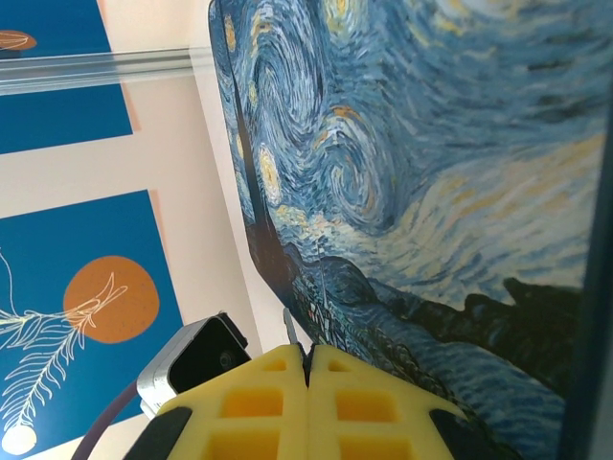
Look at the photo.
Query: Tell me the distance between the surface at [247, 281] and the surface at [369, 374]. Answer in inches.
Result: Approx. 24.4 inches.
Query: Estimate the camera's range to the surface at [369, 374]. Answer in inches.
Result: Approx. 2.9 inches.
Query: Find the distance between the surface at [43, 131] and the surface at [32, 381]. Answer in inches.
Result: Approx. 17.4 inches.
Query: How far is the surface at [173, 40] from me, looking through this camera? Answer in inches.
Result: Approx. 26.2 inches.
Query: Report the depth value at the surface at [32, 381]. Answer in inches.
Result: Approx. 25.7 inches.
Query: I need the actual distance from the surface at [41, 418] to the surface at [90, 121], not the on-screen one. Answer in inches.
Result: Approx. 21.2 inches.
